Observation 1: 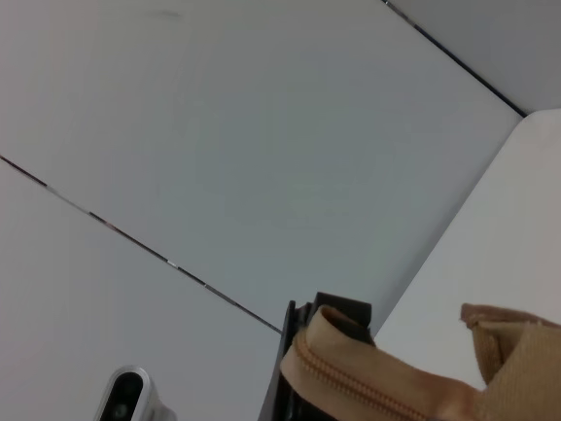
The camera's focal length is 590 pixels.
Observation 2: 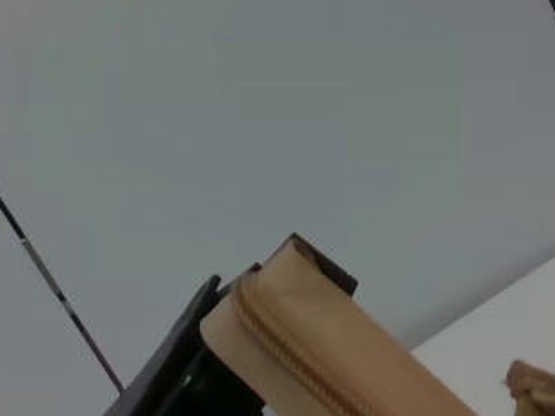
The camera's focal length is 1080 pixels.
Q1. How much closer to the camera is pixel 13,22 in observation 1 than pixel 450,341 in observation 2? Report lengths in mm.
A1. 115 millimetres

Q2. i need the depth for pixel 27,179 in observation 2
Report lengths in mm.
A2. approx. 722 millimetres

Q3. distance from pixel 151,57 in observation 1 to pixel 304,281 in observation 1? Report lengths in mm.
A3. approx. 325 millimetres

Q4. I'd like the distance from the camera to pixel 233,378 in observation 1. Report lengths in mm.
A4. approx. 739 millimetres

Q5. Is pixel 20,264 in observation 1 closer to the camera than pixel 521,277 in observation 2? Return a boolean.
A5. true

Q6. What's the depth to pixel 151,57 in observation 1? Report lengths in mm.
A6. approx. 675 millimetres

